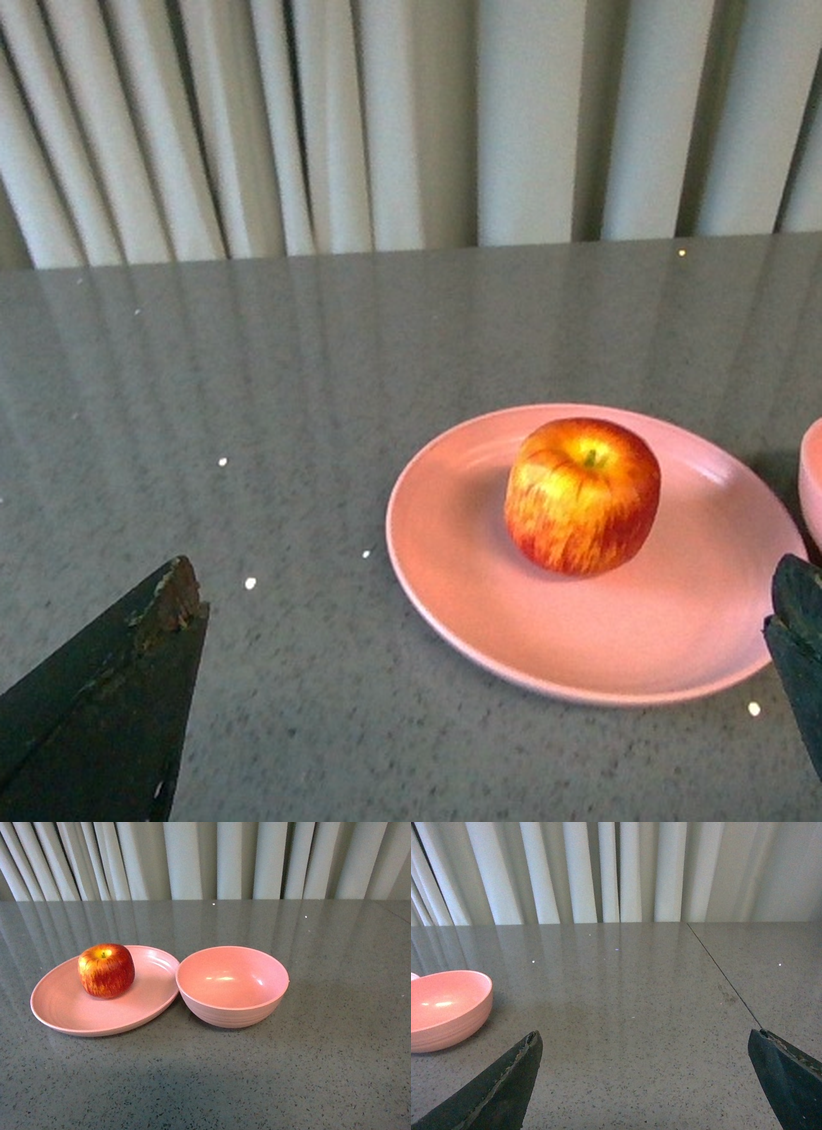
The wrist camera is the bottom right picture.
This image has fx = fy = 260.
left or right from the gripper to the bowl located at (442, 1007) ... left
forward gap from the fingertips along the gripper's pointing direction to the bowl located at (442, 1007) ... 21 cm
